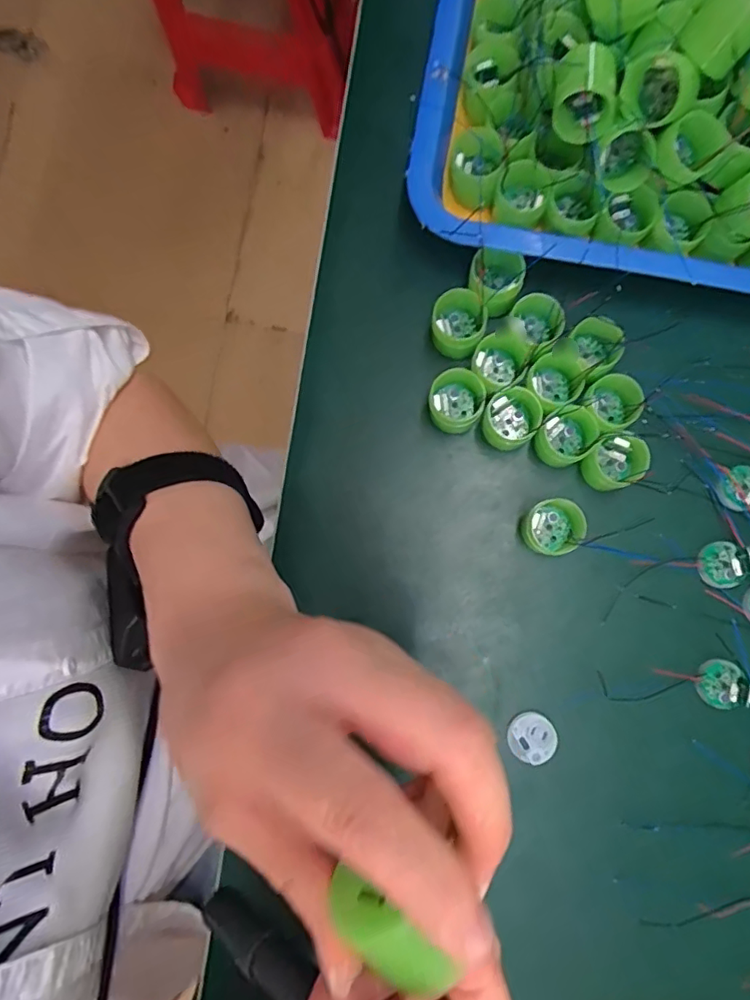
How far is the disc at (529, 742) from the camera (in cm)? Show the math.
Edge pixels: (533, 711), (533, 767)
Real size ≈ 3.0 cm
Apparent size = 767 - 711 = 56 px
Focal length ≈ 560 px
Distance = focal length · real size / apparent size = 560 · 3.0 / 56 = 30.0 cm
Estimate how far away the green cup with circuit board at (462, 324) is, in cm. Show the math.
Edge pixels: (458, 287), (458, 360)
Real size ≈ 4.1 cm
Apparent size = 360 - 287 = 73 px
Distance = focal length · real size / apparent size = 560 · 4.1 / 73 = 31.5 cm
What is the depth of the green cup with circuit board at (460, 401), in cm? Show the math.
Edge pixels: (456, 367), (456, 434)
Real size ≈ 3.8 cm
Apparent size = 434 - 367 = 67 px
Distance = focal length · real size / apparent size = 560 · 3.8 / 67 = 31.8 cm
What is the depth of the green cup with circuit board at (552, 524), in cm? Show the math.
Edge pixels: (518, 527), (587, 527)
Real size ≈ 3.8 cm
Apparent size = 587 - 518 = 69 px
Distance = focal length · real size / apparent size = 560 · 3.8 / 69 = 30.8 cm
